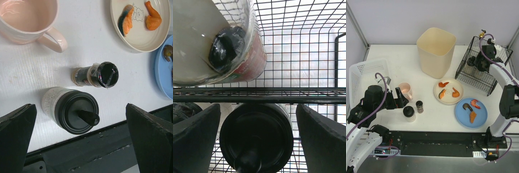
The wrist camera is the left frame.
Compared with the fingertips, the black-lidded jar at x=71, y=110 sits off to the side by 1.3 centimeters left.
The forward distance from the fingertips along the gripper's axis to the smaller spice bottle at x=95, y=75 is 8.8 centimeters.
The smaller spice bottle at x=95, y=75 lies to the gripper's right.
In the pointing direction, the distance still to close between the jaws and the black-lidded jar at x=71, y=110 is 3.1 centimeters.
